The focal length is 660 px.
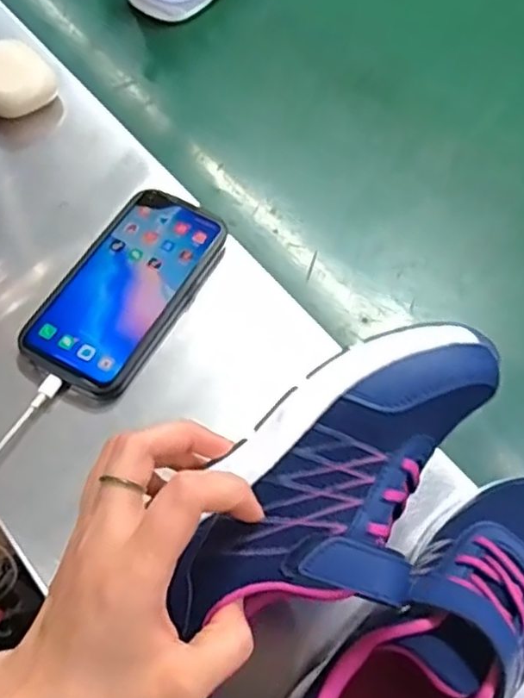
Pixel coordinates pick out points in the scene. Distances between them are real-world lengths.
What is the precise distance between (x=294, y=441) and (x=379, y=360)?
5.4 cm

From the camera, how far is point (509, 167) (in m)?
0.573

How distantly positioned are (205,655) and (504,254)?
0.400 metres

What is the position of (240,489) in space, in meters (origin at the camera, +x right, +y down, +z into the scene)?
(-0.009, 0.056, 0.269)

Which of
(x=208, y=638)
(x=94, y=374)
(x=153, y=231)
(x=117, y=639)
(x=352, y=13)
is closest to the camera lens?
(x=117, y=639)

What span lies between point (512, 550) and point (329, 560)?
0.411ft

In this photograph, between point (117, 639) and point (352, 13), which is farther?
point (352, 13)

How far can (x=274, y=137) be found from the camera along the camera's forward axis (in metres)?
0.581

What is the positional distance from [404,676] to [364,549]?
9.5 centimetres

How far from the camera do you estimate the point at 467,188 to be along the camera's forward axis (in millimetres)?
565

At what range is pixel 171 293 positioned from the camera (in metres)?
0.459

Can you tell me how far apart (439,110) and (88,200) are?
13.34 inches

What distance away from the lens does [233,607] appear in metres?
0.291

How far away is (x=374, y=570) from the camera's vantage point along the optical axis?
0.969 ft

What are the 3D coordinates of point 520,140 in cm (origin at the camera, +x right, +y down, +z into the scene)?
(23.2, -18.8, 58.8)

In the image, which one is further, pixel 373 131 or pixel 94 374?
pixel 373 131

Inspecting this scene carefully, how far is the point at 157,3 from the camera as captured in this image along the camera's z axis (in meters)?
0.622

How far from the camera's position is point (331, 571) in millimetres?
288

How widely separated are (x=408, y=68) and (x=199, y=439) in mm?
481

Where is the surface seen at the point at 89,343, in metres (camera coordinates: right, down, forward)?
(-0.115, -0.004, 0.439)

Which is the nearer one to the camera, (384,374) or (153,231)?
(384,374)

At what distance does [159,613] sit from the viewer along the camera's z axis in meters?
0.259

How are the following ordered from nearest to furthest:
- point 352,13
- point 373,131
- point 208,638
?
1. point 208,638
2. point 373,131
3. point 352,13
